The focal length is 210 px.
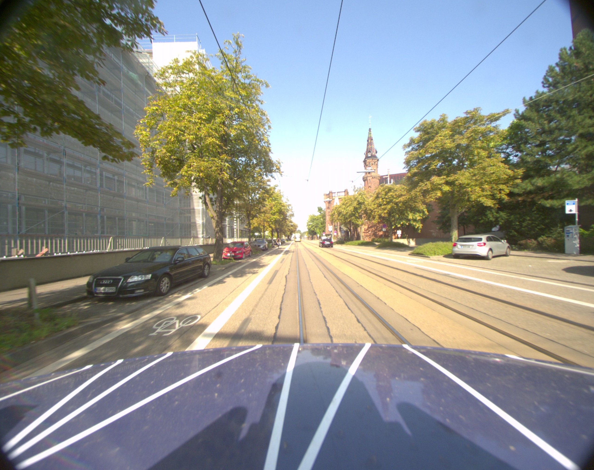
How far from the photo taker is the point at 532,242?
1494cm

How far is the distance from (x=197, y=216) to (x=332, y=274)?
27.5 m

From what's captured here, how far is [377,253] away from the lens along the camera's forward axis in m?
20.3

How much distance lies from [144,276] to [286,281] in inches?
177

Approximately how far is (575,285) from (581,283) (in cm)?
57

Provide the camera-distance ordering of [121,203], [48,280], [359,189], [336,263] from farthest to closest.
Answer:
1. [359,189]
2. [121,203]
3. [336,263]
4. [48,280]

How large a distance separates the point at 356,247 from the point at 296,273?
24.1 meters

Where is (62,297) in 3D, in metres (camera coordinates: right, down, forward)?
(-7.14, 1.89, 6.41)

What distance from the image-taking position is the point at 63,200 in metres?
16.4

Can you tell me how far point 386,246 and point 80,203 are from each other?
102 feet

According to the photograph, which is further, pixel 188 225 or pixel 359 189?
pixel 359 189

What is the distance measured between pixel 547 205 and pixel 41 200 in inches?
1324

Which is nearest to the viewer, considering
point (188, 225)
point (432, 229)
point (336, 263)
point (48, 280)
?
point (48, 280)

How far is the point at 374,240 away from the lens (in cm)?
4679

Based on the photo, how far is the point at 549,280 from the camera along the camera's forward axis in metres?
7.08

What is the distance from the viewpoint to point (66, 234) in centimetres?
1498

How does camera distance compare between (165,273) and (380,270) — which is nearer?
(165,273)

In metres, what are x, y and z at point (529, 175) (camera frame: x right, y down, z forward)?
(16.52, -4.23, 15.05)

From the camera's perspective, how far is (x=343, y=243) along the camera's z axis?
154ft

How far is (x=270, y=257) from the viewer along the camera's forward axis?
59.2 feet

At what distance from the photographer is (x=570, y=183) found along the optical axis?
12.9 meters

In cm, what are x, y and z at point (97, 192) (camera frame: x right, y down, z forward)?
(-1652, -351, 1755)

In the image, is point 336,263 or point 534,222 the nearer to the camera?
point 336,263
